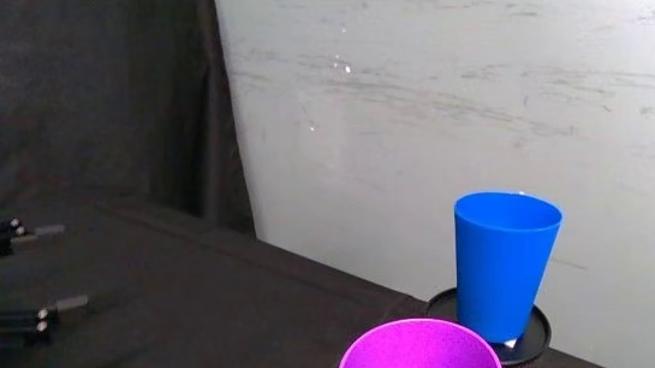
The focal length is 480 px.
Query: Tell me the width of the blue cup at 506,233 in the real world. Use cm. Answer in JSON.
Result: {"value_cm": 5.1}
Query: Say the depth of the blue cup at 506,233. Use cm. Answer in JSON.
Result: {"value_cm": 25.7}
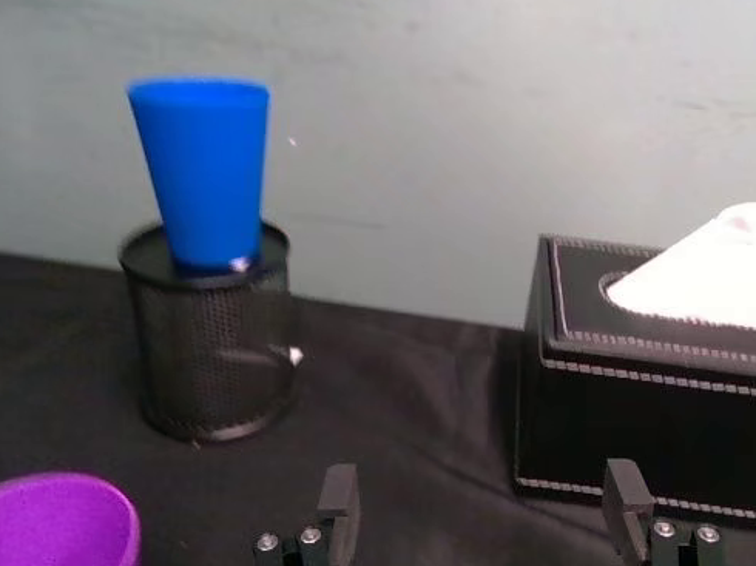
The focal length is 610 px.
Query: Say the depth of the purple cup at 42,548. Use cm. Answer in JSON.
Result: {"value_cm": 20.0}
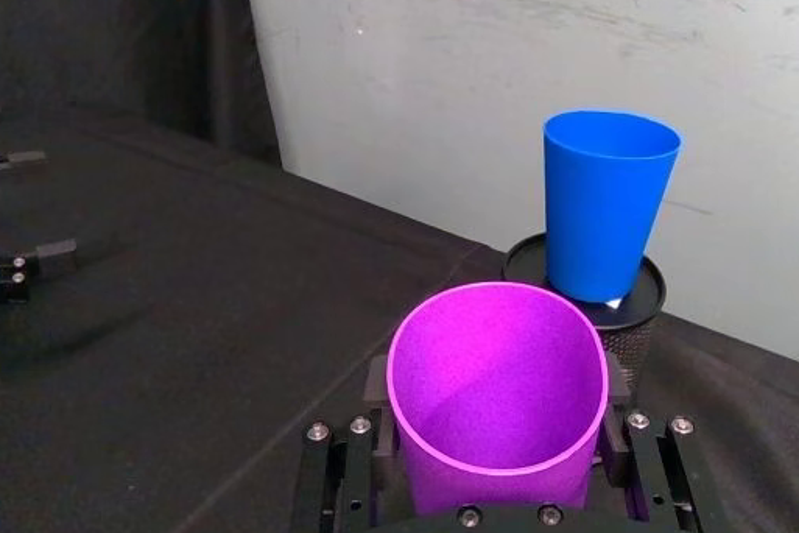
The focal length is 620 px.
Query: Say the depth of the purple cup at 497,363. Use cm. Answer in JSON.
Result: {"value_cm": 17.3}
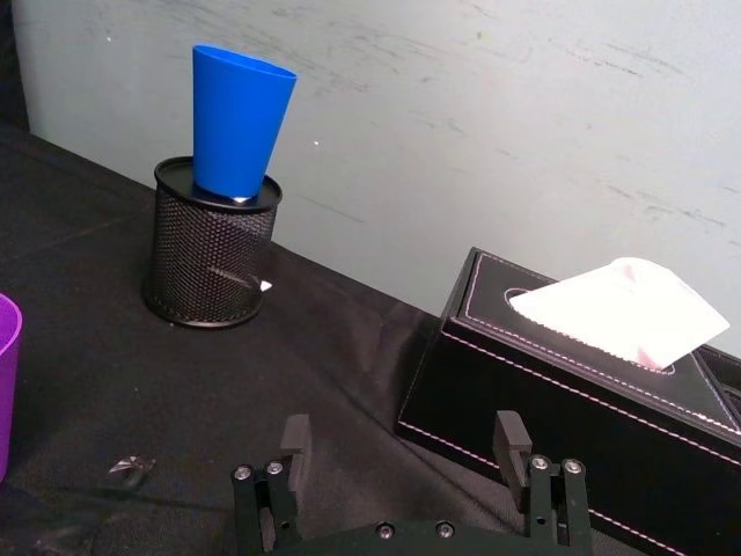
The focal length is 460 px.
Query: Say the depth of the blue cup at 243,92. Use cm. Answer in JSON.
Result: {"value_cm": 26.3}
